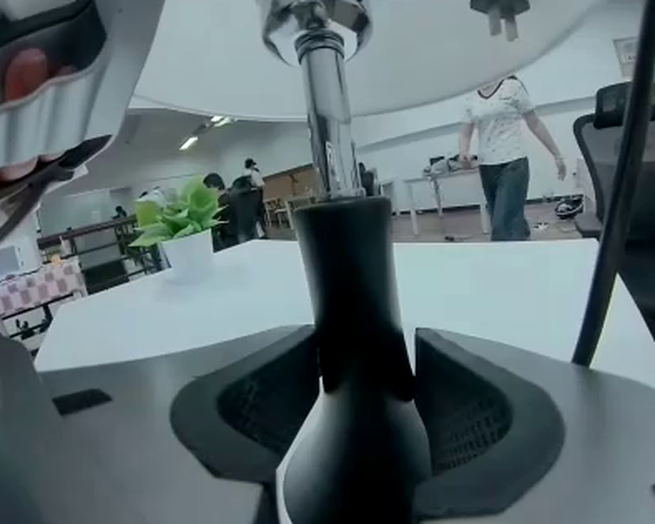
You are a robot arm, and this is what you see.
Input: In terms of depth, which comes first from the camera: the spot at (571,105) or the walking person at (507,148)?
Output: the walking person at (507,148)
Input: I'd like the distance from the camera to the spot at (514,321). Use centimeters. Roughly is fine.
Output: It's 19 centimeters away.
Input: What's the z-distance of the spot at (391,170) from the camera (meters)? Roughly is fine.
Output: Roughly 4.16 meters.
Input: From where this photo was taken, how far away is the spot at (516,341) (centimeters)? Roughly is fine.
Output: I'd say 17 centimeters.
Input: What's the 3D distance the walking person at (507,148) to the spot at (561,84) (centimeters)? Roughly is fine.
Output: About 270 centimeters.
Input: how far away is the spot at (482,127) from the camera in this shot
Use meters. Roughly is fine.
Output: 1.16 meters or so.
